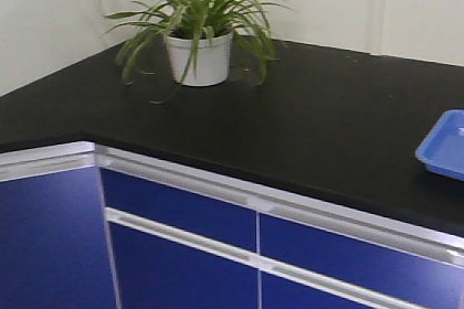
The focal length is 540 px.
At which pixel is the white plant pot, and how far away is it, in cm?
(208, 57), 149.5 cm
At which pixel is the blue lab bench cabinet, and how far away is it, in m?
(42, 258), 1.250 m
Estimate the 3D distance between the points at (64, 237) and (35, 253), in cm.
6.8
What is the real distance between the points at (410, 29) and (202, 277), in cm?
84.0
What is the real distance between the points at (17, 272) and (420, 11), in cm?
118.0
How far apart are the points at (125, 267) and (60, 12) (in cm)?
72.6
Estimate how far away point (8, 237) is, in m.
1.195
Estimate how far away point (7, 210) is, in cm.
116.5
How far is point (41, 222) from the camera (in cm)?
121.2
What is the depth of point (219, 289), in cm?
114.4
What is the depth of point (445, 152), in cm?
106.7
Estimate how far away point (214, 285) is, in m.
1.145
